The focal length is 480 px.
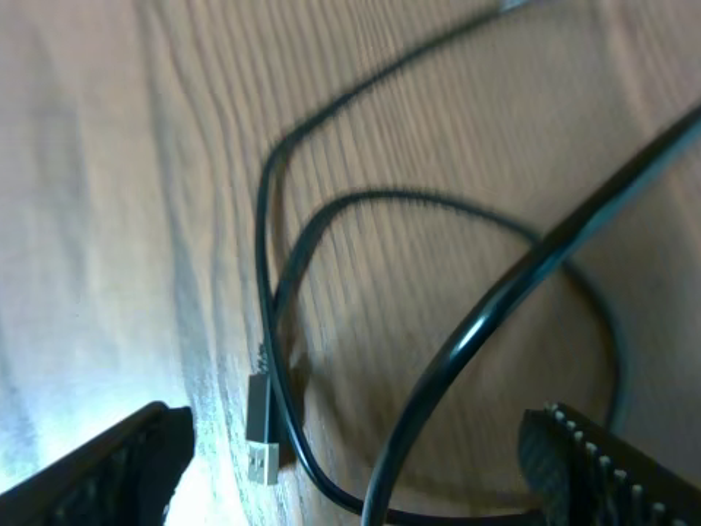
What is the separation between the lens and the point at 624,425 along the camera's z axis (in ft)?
0.533

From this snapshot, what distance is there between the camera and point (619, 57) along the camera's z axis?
20.1 cm

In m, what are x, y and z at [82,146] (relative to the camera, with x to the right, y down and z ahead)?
(-0.105, -0.045, 0.187)

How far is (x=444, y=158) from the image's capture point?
0.615ft

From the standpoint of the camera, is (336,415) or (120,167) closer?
(336,415)

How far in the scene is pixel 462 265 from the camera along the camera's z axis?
0.579 ft

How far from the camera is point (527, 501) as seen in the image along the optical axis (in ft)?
0.511

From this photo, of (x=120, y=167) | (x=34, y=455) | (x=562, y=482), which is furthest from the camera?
(x=120, y=167)

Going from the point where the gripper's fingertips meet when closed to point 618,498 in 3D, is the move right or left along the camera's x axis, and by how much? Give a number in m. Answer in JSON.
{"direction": "right", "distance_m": 0.039}

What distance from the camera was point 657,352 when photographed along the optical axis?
0.169m

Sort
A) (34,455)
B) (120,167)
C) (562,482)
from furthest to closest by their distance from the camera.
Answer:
(120,167), (34,455), (562,482)

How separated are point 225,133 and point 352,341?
0.096m

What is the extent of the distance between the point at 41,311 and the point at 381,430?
0.127 metres

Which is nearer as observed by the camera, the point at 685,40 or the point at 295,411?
the point at 295,411

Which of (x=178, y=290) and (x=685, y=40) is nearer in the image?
(x=178, y=290)

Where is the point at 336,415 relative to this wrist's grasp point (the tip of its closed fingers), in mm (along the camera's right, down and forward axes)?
(-6, 18, 67)

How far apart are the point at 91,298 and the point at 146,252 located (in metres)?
0.025

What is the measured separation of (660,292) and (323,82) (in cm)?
15.5

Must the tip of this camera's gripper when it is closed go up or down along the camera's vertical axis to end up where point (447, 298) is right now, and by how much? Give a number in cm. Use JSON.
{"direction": "up", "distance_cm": 2.1}

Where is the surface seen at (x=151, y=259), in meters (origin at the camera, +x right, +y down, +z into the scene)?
(-0.073, -0.001, 0.175)

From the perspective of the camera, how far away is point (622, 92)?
0.197m

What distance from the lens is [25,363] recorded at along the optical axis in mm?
165

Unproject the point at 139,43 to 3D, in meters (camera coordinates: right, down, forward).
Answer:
(-0.089, -0.092, 0.200)

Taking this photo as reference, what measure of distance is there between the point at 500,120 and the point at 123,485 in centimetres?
17.8

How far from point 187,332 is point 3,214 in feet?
0.279

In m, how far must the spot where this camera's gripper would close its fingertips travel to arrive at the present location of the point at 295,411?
0.068

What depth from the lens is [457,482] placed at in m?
0.157
